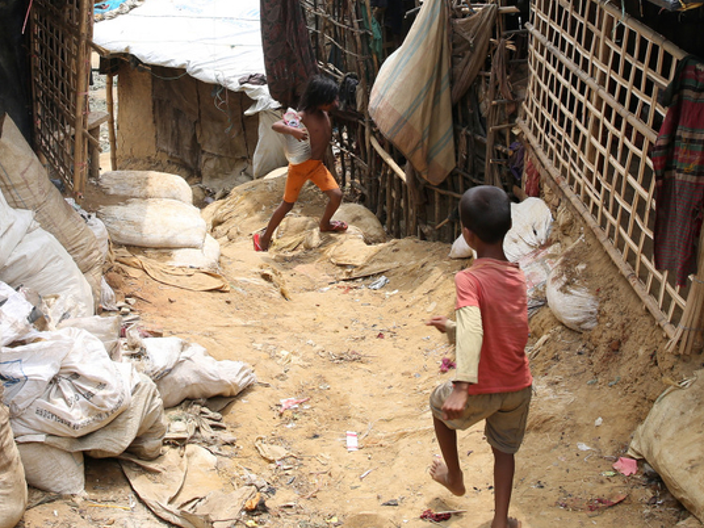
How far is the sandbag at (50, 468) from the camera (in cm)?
338.5
